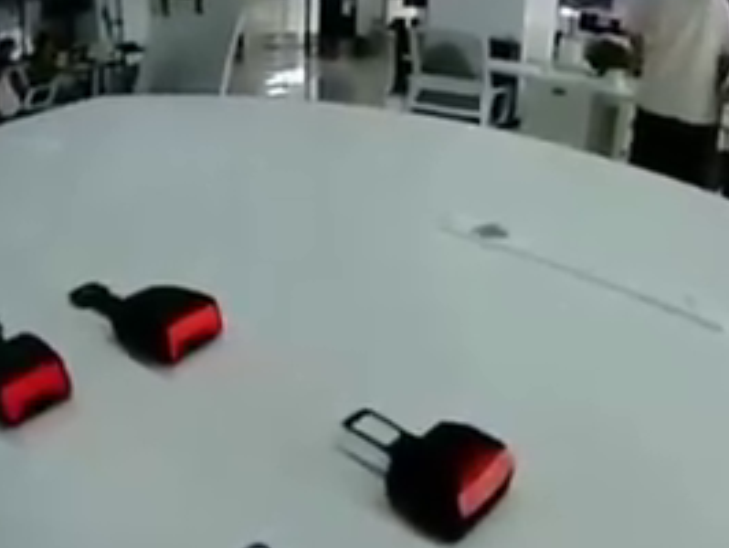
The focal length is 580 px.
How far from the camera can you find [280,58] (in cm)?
590.9

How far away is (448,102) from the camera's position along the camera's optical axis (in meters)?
3.077

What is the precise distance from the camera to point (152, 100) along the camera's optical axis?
1543mm

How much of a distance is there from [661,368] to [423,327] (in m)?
0.183

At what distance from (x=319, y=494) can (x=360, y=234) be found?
0.345m

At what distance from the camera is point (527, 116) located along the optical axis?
10.699 ft

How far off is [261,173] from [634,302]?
0.504 meters

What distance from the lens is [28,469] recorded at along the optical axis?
263 mm

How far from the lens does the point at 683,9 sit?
6.935 feet

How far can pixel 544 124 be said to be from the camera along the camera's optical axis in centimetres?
322.6

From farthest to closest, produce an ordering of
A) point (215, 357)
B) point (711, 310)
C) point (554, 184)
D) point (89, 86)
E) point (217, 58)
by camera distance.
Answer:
1. point (89, 86)
2. point (217, 58)
3. point (554, 184)
4. point (711, 310)
5. point (215, 357)

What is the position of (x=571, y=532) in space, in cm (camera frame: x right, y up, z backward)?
(10.3, -12.0, -24.7)

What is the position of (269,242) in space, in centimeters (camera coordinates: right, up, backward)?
(-8.9, 3.1, -54.7)

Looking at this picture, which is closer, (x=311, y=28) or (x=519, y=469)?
(x=519, y=469)

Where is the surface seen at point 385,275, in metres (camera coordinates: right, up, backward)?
(0.017, -0.001, -0.490)

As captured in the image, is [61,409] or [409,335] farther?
[409,335]

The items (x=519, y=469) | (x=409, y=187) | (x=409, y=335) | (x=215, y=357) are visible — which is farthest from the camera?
(x=409, y=187)

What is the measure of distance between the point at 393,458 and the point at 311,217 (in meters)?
0.385

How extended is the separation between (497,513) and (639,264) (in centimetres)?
40.9

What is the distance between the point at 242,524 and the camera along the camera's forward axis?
24.3 cm

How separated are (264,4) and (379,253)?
6367 millimetres

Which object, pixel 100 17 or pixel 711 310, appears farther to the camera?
pixel 100 17

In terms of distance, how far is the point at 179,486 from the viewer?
26.2cm
